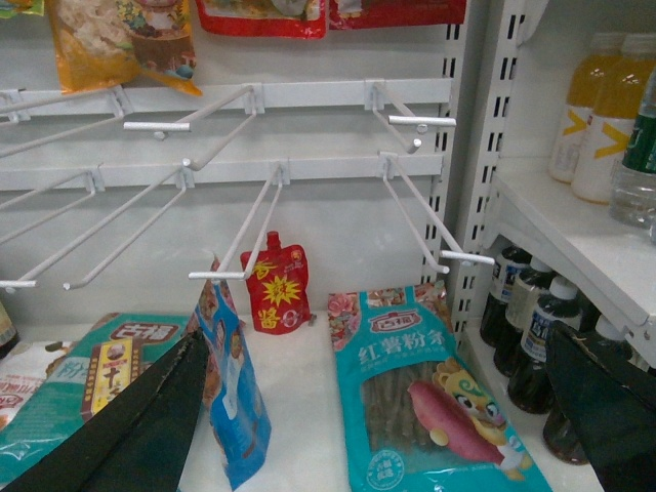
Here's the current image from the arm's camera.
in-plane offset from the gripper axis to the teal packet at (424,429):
right 9.1 centimeters, then down 33.0 centimeters
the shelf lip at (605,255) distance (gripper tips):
38.6 centimeters
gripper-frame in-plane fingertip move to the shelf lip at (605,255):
right 25.1 centimeters, then down 13.0 centimeters
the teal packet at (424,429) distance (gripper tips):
40.7 centimeters
